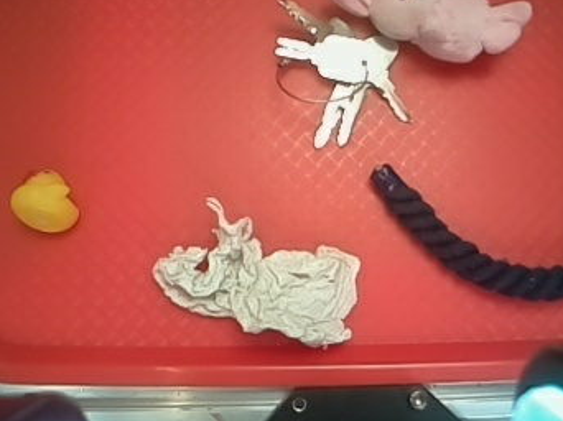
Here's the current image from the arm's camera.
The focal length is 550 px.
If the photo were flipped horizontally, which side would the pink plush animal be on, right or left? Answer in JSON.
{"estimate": "left"}

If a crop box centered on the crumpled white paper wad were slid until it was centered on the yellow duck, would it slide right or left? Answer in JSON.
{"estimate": "left"}

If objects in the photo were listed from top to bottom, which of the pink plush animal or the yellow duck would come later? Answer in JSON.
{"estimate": "the yellow duck"}

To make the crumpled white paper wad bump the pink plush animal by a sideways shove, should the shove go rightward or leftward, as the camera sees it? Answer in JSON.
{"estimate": "rightward"}

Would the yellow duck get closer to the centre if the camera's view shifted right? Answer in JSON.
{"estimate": "no"}

